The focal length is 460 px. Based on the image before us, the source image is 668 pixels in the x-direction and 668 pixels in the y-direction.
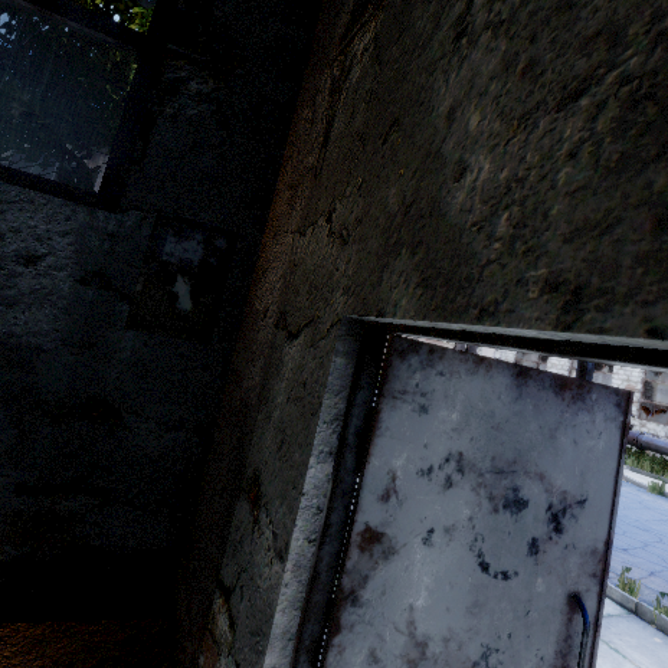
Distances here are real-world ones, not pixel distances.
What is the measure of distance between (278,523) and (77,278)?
2.13 metres

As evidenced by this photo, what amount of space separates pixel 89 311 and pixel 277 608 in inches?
87.1

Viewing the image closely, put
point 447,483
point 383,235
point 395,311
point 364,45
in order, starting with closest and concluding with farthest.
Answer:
point 395,311 → point 383,235 → point 447,483 → point 364,45

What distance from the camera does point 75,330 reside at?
10.0 feet

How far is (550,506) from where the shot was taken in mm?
1995

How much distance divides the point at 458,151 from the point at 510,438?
3.99ft

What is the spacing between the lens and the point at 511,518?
1956 mm

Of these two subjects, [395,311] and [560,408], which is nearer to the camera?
[395,311]

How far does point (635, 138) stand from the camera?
2.56 ft

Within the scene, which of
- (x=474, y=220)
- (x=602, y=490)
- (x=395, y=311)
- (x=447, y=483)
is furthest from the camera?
(x=602, y=490)

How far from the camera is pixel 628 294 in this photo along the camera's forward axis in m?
0.75

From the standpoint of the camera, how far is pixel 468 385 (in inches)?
74.6

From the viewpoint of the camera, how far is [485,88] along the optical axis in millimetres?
1223

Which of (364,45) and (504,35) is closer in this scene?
(504,35)

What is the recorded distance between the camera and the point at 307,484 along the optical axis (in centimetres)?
180

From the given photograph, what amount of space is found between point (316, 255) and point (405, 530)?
126 cm

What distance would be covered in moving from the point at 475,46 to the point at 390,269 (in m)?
0.73

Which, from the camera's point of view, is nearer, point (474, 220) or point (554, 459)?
point (474, 220)

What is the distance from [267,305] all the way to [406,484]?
57.8 inches

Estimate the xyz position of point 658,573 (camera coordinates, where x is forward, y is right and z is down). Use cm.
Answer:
(690, 467, 339)

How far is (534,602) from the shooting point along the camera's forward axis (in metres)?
1.99

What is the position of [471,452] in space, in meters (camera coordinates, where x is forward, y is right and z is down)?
(1.91, 0.56, 0.47)

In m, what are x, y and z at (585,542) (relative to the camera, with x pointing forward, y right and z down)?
(2.04, 1.07, 0.87)
